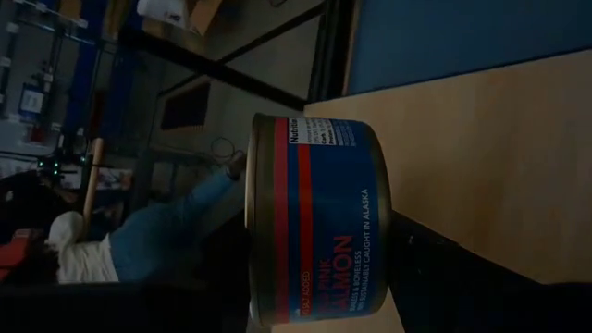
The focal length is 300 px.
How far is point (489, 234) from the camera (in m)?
0.119
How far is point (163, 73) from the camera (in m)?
3.310
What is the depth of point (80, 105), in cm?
292.2
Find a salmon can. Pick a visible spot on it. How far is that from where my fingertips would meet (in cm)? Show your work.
Where the fingertips would meet: pixel (325, 222), depth: about 11.0 cm
Salmon can: pixel (319, 220), depth: about 8.8 cm
Ahead = object depth - fingertip depth = 8.8 - 11.0 = -2.2 cm
Right of the fingertips: about -0.4 cm
Down from the fingertips: about -0.4 cm
Distance = sqrt(ahead^2 + right^2 + down^2) = sqrt((-2.2)^2 + (-0.4)^2 + (-0.4)^2) = 2.3 cm
